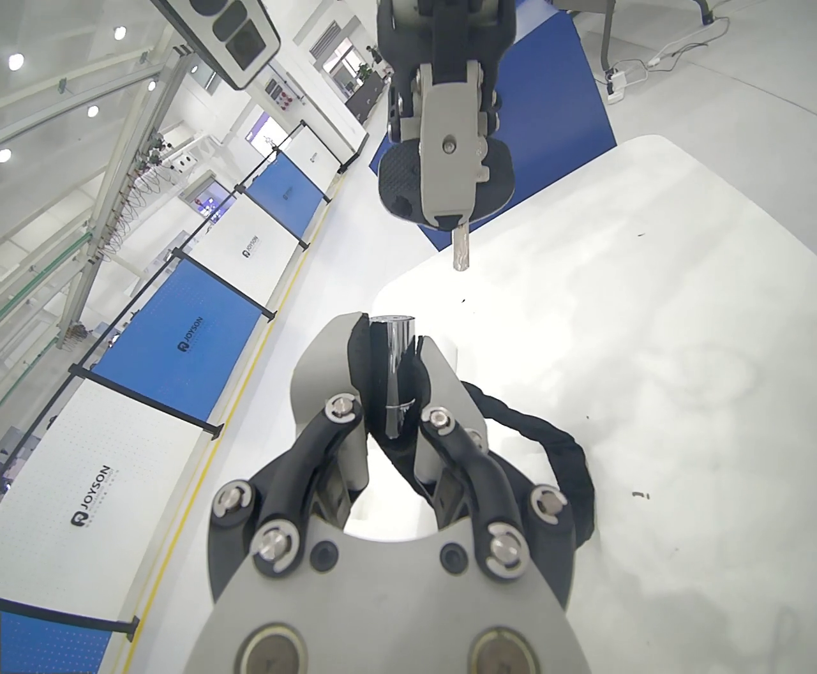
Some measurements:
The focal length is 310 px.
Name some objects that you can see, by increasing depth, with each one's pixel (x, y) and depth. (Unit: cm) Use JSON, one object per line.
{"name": "blue partition panel", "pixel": [554, 120], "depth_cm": 50.4}
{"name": "white power strip", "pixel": [618, 80], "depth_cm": 153.3}
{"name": "blue partition panel", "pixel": [180, 351], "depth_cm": 270.8}
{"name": "white partition panel", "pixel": [247, 247], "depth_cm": 364.4}
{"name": "blue partition panel", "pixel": [283, 190], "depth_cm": 443.2}
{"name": "white partition panel", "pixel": [304, 149], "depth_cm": 512.6}

